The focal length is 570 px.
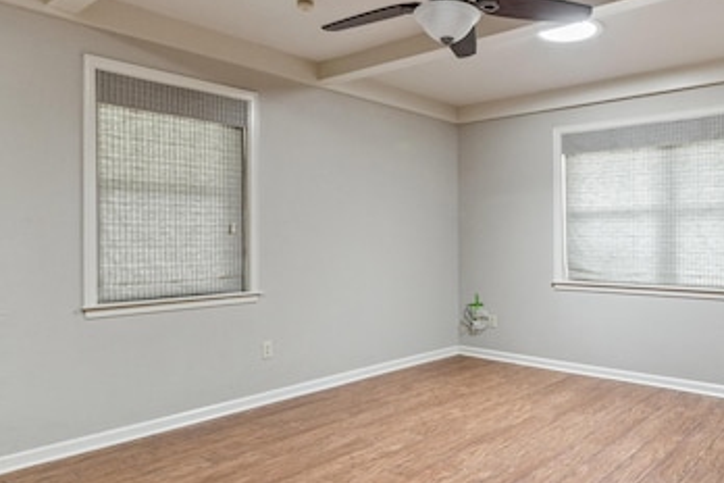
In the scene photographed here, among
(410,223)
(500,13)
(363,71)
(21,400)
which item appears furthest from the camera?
(410,223)

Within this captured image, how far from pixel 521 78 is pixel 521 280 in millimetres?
1786

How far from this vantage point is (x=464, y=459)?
9.70 ft

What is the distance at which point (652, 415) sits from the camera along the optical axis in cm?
339

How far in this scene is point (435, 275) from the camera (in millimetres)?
5408

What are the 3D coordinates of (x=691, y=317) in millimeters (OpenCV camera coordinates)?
(2462, 572, 3878)

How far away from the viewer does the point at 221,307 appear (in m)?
4.07

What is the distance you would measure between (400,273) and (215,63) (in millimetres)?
2221

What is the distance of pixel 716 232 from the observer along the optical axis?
380 centimetres

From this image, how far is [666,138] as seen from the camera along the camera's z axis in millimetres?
4035

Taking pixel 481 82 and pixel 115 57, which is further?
pixel 481 82

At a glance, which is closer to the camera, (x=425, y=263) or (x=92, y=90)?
(x=92, y=90)

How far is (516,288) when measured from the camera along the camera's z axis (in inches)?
200

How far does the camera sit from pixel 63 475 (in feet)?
10.4

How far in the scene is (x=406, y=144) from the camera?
5183mm

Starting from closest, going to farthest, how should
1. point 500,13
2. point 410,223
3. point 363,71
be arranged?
point 500,13 < point 363,71 < point 410,223

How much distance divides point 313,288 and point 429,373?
4.09ft

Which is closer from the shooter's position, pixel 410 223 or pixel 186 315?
pixel 186 315

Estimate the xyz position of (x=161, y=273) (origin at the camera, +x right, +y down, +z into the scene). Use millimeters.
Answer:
(-1177, 201, 3843)

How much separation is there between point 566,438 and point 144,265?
8.89ft

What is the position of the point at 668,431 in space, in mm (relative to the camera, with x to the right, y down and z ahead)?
(1814, 1136, 3088)

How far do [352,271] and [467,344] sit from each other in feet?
5.03

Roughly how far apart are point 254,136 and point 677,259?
128 inches
